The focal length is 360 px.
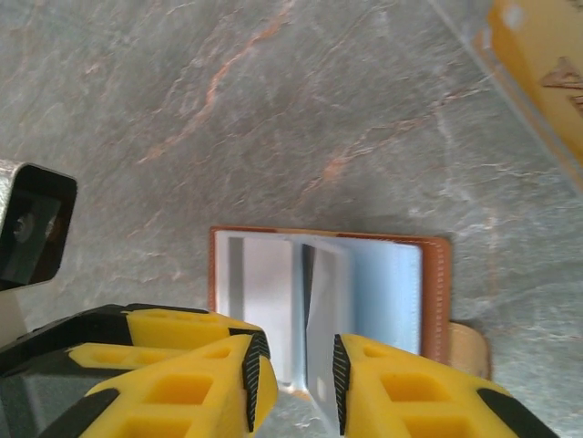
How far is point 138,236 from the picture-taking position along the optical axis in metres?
0.308

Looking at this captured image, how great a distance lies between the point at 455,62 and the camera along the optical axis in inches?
6.54

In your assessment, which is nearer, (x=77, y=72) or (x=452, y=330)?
(x=452, y=330)

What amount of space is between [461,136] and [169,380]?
157mm

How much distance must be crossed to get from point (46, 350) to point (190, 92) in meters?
0.198

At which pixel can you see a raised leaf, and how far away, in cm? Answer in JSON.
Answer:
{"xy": [320, 301], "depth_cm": 20.0}

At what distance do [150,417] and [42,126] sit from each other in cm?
45.6

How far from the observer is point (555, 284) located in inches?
5.84

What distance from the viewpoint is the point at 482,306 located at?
16.4 cm

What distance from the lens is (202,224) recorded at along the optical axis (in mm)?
263

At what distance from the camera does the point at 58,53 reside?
37.4 cm

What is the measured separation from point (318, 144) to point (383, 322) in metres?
0.104

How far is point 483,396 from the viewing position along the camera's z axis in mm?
61

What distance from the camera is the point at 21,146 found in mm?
436

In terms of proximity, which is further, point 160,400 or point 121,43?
point 121,43

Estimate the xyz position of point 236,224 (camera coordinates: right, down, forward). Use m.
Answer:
(-0.040, 0.005, 0.246)

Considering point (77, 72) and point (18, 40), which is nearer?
point (77, 72)

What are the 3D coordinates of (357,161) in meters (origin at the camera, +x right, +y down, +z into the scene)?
(0.034, -0.030, 0.195)
